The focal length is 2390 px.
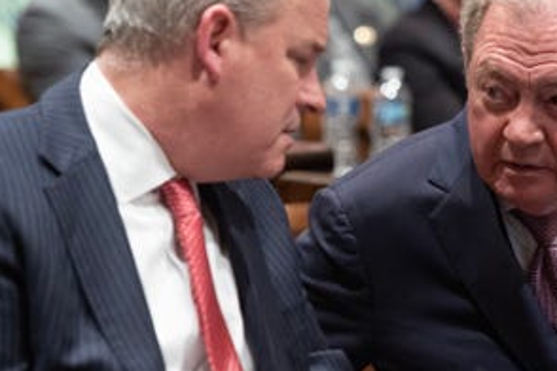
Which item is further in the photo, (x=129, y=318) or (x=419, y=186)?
(x=419, y=186)

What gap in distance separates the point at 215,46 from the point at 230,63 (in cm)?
3

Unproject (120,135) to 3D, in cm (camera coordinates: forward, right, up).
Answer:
(258, -17, 5)

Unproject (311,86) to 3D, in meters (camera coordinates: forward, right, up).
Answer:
(2.64, 0.04, 0.11)

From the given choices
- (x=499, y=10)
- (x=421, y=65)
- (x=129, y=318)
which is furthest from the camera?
(x=421, y=65)

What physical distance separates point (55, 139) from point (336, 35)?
17.2ft

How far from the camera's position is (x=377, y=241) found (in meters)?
3.08

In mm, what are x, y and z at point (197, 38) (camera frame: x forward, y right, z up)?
(2545, -85, 156)

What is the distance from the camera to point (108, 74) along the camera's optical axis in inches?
103

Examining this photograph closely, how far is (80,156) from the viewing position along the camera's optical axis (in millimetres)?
2538

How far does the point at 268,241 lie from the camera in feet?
8.97

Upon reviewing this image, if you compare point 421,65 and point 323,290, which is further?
point 421,65

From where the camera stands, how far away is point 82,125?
2.57 meters

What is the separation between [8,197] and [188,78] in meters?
0.24

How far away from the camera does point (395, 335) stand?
10.1 feet

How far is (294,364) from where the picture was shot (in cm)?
271

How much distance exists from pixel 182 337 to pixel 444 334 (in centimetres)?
60

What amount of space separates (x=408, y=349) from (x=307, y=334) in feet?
1.12

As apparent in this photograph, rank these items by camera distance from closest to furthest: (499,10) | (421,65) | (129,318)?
(129,318), (499,10), (421,65)

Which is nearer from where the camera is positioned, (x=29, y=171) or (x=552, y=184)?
(x=29, y=171)

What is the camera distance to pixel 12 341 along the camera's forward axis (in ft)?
8.01

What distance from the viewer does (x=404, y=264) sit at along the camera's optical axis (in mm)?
3084

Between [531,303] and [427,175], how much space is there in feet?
0.73
